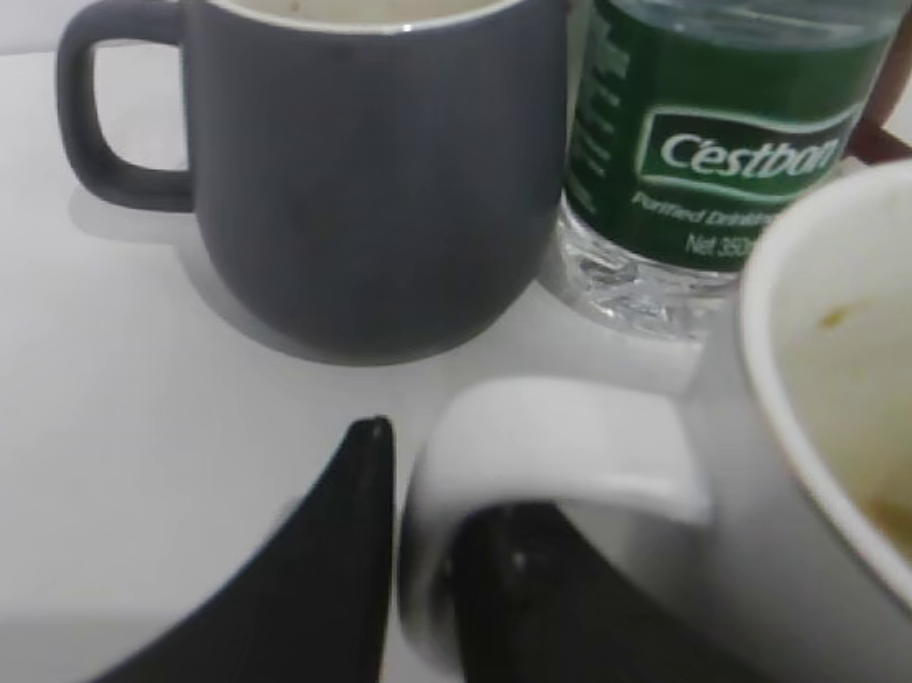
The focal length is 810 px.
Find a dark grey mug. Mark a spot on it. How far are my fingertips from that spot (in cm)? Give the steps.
Where the fingertips would meet: pixel (417, 473), depth ≈ 12.0 cm
Dark grey mug: pixel (371, 140), depth ≈ 14.9 cm
Forward = object depth - fingertip depth = 14.9 - 12.0 = 2.9 cm
Right of the fingertips ≈ -0.8 cm
Down from the fingertips ≈ -5.4 cm
Distance = sqrt(forward^2 + right^2 + down^2) = sqrt(2.9^2 + (-0.8)^2 + (-5.4)^2) = 6.2 cm
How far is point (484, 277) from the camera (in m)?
0.179
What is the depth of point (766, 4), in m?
0.143
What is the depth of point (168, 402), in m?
0.183
